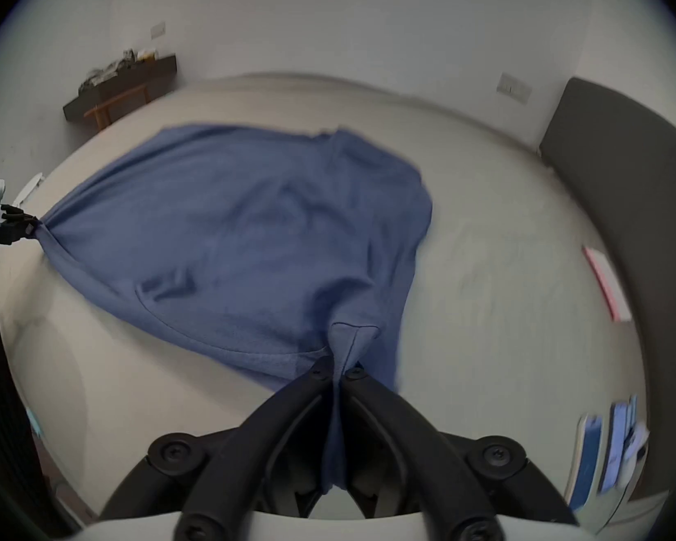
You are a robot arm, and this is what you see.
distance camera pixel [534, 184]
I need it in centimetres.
49.9
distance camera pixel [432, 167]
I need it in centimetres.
42.3
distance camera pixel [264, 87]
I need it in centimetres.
74.7
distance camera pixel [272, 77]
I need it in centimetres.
88.4
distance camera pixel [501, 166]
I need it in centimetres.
51.6
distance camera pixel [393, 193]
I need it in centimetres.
30.9
